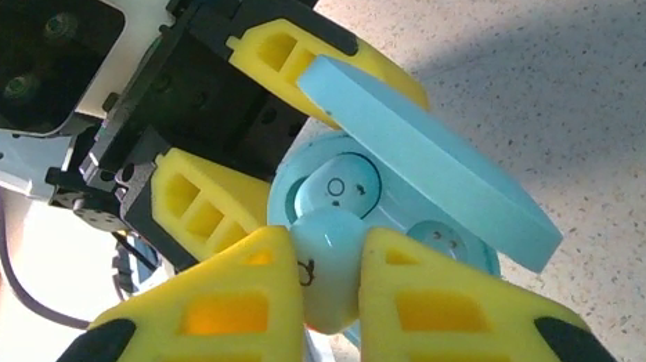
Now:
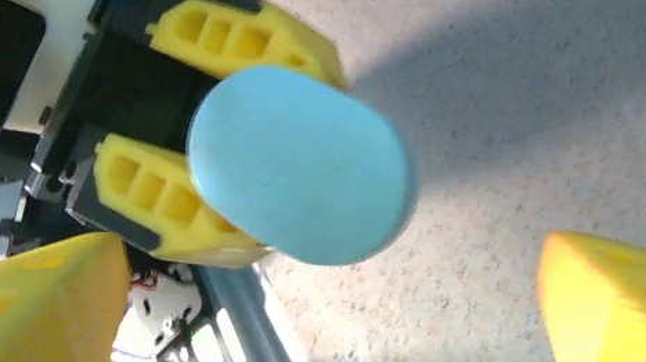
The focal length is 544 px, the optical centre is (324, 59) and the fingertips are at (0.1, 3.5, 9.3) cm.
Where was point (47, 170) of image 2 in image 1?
[104, 165]
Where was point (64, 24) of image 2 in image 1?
[142, 13]
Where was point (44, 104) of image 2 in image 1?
[111, 90]
